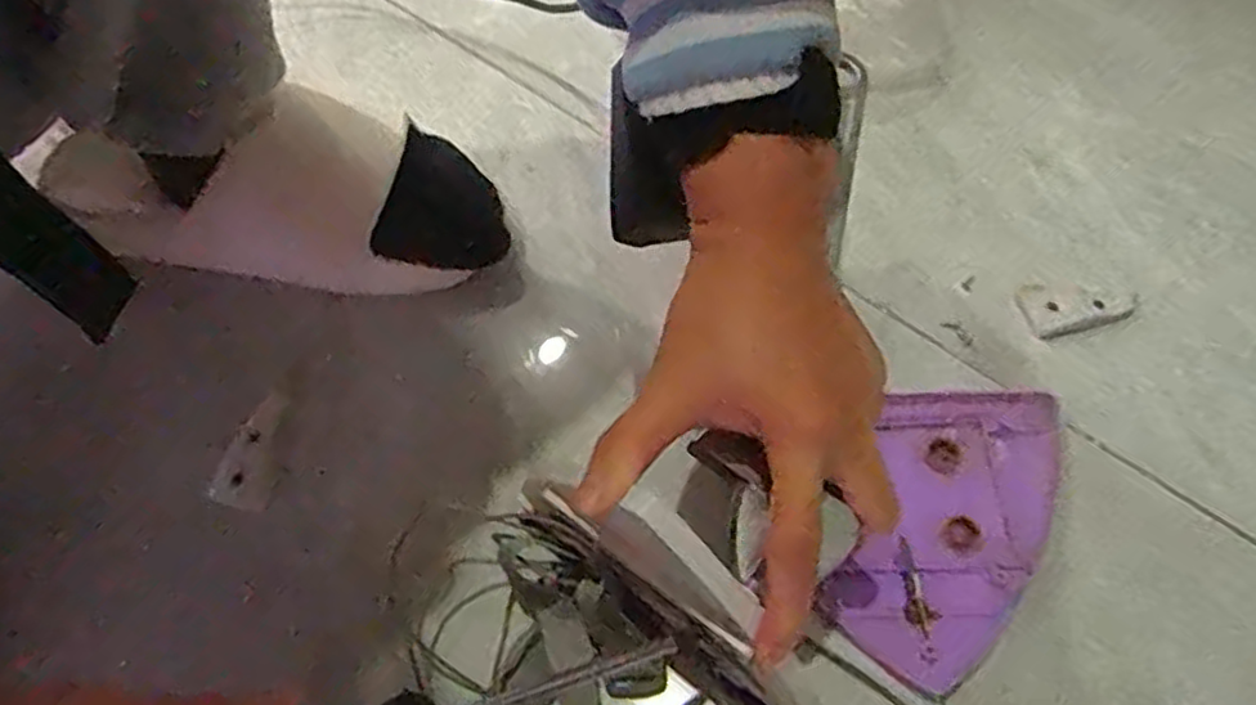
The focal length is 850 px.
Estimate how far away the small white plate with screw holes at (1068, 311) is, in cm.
44.8
